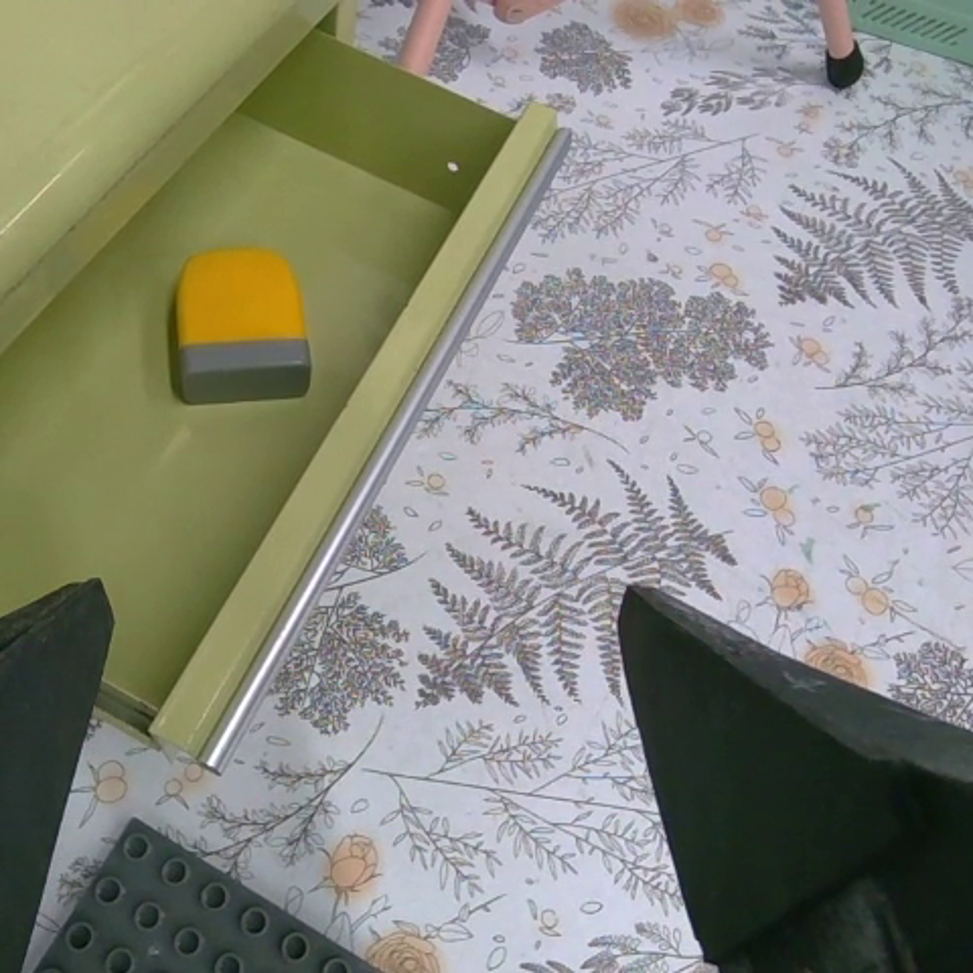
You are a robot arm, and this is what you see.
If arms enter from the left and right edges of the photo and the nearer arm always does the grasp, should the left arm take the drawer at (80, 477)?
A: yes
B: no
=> A
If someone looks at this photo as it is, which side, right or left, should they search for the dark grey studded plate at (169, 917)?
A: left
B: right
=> A
